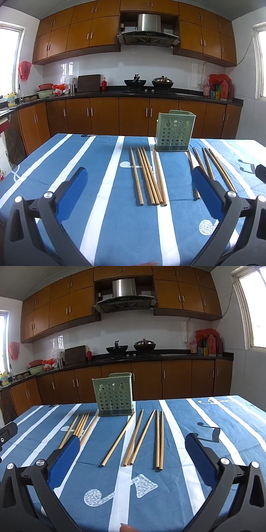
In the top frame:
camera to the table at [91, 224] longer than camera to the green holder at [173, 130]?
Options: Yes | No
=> No
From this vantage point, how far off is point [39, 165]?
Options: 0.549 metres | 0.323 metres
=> 0.323 metres
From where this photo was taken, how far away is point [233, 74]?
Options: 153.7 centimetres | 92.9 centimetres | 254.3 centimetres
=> 153.7 centimetres
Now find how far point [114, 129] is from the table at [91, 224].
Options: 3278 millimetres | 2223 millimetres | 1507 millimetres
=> 1507 millimetres
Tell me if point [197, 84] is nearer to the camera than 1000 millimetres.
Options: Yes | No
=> No
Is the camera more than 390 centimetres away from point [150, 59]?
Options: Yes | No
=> No
